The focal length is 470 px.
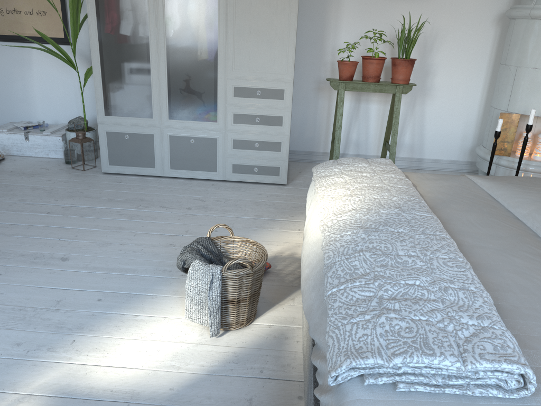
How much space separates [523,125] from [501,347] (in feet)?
10.3

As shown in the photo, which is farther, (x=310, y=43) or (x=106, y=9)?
(x=106, y=9)

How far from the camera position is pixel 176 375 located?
164 cm

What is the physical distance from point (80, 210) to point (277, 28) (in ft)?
5.78

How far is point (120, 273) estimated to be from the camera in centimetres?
227

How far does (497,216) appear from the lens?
1697mm

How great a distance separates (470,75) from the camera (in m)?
3.91

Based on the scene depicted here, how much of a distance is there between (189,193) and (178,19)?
9.92ft

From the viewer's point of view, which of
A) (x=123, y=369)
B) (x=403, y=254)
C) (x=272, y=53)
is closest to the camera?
(x=403, y=254)

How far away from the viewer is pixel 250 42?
321 cm

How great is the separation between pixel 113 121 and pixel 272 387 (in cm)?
254

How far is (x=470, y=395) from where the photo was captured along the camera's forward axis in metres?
0.88

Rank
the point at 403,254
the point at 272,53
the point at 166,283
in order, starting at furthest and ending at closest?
the point at 272,53 > the point at 166,283 > the point at 403,254

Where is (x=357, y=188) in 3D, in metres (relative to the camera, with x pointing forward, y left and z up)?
(1.75, -0.33, 0.08)

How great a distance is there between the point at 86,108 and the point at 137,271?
2482 millimetres

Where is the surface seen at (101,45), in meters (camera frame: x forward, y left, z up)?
(6.12, 2.21, 2.17)

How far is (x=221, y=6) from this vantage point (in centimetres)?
313

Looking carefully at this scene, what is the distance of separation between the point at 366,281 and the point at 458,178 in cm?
123

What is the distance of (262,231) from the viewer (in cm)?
280

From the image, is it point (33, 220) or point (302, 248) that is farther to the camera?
point (33, 220)

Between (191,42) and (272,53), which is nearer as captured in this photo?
(272,53)

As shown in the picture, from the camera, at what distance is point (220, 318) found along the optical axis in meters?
1.81

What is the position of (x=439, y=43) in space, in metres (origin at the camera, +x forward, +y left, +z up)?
(3.83, -1.38, 1.37)
